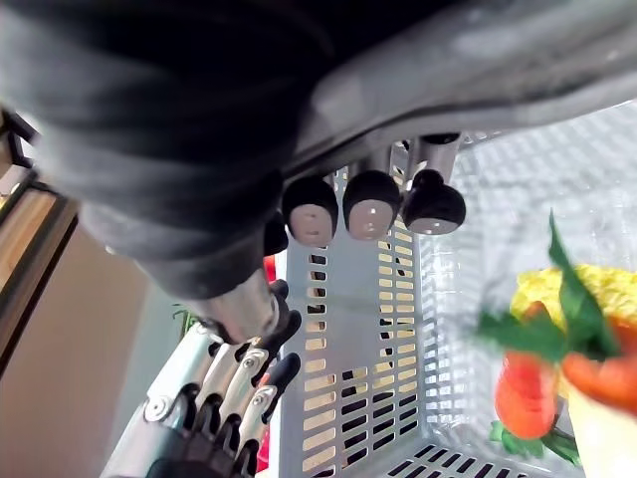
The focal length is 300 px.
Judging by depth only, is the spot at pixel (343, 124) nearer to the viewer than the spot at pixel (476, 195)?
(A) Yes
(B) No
A

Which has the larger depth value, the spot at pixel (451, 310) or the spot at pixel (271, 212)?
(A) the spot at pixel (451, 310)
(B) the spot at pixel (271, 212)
A

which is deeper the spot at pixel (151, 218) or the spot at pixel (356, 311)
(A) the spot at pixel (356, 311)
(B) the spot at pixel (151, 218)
A

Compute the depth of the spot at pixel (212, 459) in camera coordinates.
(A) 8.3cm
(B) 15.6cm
B

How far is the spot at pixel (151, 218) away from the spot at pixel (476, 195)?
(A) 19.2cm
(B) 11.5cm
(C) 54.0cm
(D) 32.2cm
D

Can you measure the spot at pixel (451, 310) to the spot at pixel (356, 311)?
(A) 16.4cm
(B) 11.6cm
B

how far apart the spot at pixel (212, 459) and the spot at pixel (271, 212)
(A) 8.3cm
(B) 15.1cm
B

